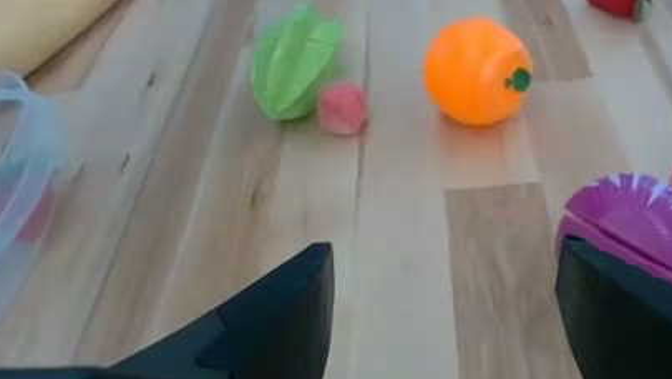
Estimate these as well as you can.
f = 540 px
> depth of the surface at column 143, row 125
Roughly 343 millimetres.
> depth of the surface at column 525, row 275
Roughly 221 millimetres.
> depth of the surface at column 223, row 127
Roughly 326 millimetres.
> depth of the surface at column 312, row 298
Roughly 89 millimetres.
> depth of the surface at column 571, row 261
Roughly 94 millimetres.
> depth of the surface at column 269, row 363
Roughly 71 millimetres.
